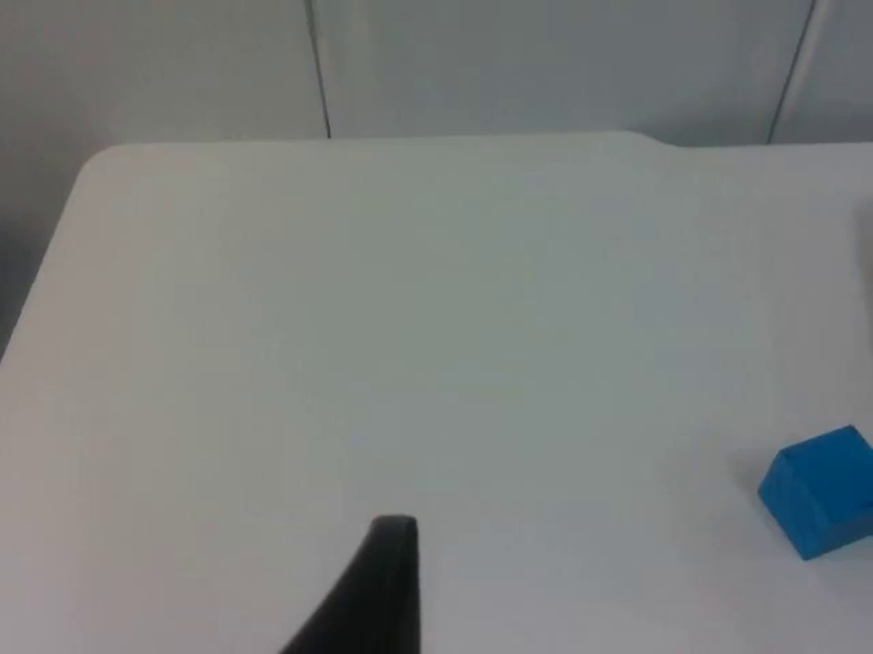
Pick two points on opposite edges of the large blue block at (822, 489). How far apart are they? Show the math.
True span ≈ 6.3 cm
Edge pixels: (804, 441), (843, 545)
Span in the image = √((843 - 804)² + (545 - 441)²) = 111 px
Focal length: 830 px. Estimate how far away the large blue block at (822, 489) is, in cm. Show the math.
Depth = focal length · true span / span in the image = 830 · 6.3 / 111 = 47.1 cm
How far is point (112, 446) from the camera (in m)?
0.54
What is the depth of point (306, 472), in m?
0.53
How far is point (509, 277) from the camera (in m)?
0.63
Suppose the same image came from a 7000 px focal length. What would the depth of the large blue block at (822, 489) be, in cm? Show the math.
Depth = focal length · true span / span in the image = 7000 · 6.3 / 111 = 397.3 cm
